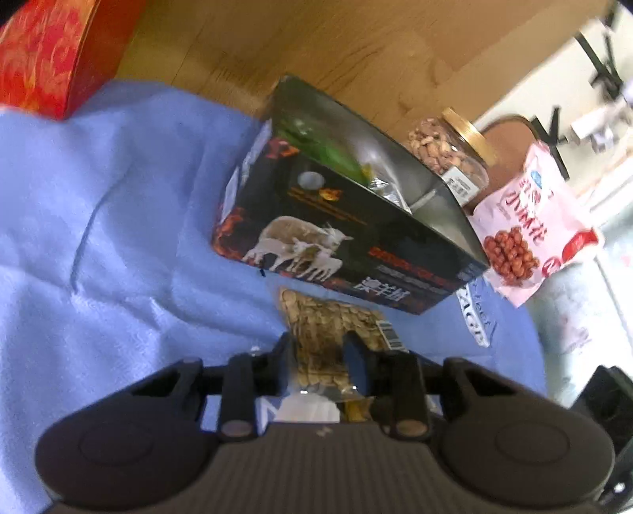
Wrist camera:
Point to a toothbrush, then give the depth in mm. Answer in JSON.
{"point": null, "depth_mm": null}
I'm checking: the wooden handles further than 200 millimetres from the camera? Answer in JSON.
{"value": null}
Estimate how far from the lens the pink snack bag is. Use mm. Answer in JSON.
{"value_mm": 381}
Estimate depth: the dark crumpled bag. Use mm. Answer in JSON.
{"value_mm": null}
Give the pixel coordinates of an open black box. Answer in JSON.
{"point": [348, 237]}
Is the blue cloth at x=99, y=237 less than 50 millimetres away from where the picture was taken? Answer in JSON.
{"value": false}
